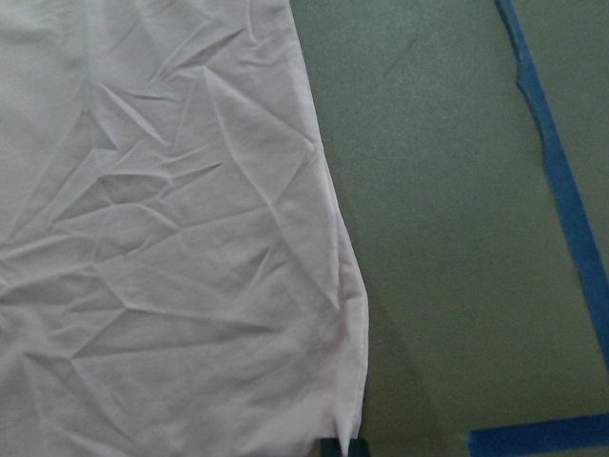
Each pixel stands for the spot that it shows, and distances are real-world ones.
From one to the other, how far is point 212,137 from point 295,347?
0.350 ft

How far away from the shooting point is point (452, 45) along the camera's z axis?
0.678ft

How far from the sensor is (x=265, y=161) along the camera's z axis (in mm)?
204

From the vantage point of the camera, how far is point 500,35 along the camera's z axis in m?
0.204

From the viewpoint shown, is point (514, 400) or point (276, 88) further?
point (276, 88)

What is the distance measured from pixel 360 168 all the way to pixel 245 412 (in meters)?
0.113

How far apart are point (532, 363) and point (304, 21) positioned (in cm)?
18.7

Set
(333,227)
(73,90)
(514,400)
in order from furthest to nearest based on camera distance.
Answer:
(73,90) → (333,227) → (514,400)

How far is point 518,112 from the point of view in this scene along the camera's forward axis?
19.2cm

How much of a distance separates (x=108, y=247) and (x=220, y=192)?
5.8cm

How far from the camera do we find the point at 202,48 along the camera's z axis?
0.753 feet

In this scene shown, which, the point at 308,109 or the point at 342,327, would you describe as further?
the point at 308,109

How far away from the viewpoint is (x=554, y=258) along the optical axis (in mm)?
172

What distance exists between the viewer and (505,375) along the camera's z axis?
16.3cm

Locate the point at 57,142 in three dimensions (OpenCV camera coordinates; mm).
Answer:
(-129, -44, 228)

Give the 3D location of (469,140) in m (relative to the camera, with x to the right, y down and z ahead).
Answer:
(0.071, -0.038, 0.192)

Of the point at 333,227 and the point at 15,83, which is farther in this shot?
the point at 15,83

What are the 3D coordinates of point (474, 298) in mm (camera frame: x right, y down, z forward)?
(66, 28, 173)

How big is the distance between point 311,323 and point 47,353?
0.120m

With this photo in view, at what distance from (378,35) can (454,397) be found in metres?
0.166

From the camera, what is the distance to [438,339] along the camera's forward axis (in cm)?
17.1

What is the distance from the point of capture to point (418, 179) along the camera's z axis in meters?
0.191

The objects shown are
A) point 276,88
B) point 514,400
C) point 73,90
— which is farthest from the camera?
point 73,90
